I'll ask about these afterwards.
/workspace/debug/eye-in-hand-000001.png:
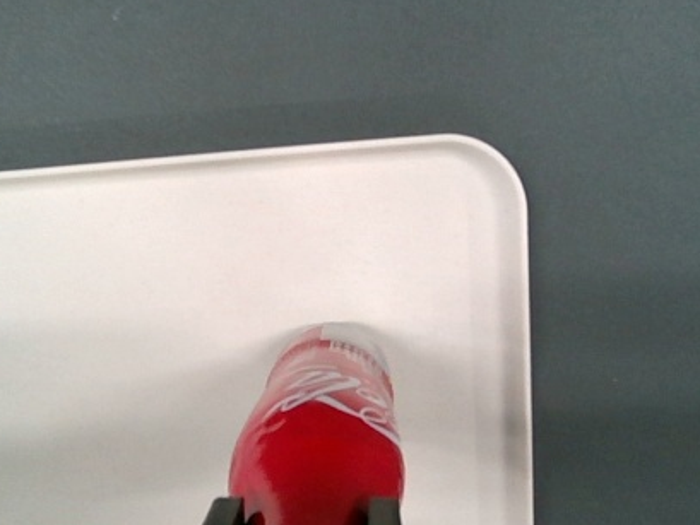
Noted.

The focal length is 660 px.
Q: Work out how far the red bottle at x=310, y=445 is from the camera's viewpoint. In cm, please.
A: 16.9
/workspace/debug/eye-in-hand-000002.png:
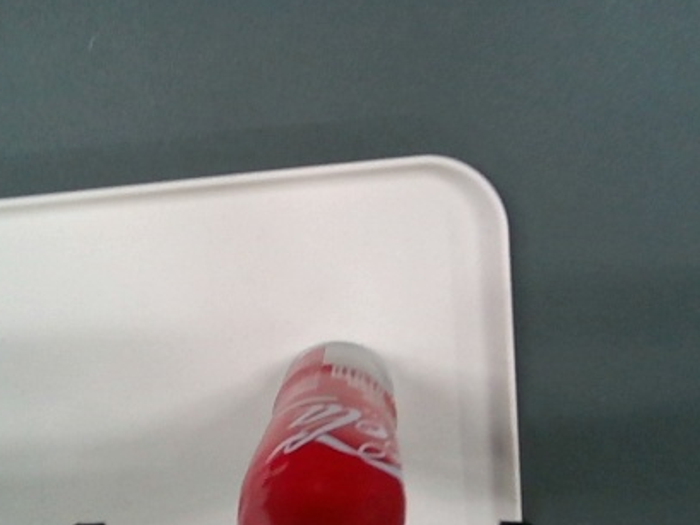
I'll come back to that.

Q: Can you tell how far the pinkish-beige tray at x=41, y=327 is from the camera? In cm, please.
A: 30.0
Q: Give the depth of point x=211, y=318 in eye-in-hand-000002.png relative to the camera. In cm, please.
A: 30.0
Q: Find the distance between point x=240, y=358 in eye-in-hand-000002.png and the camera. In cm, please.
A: 30.2
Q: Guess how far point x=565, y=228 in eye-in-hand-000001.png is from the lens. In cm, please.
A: 30.3
